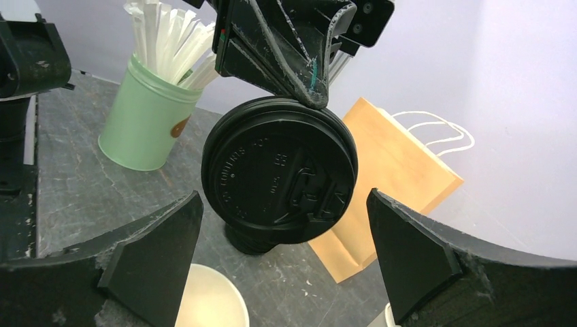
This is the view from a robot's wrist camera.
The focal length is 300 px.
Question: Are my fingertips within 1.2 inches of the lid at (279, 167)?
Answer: Yes.

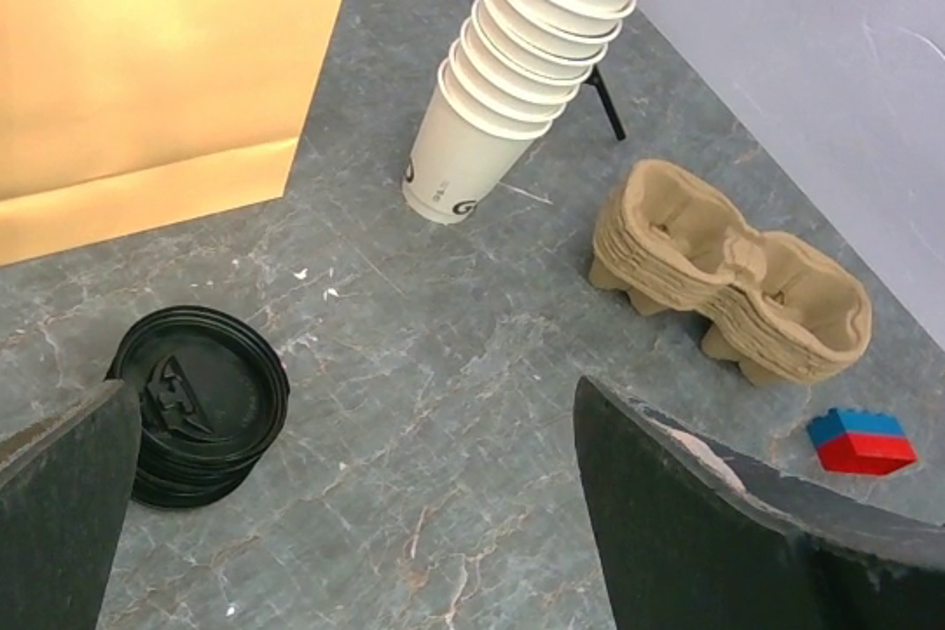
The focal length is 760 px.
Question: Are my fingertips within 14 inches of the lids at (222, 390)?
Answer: Yes.

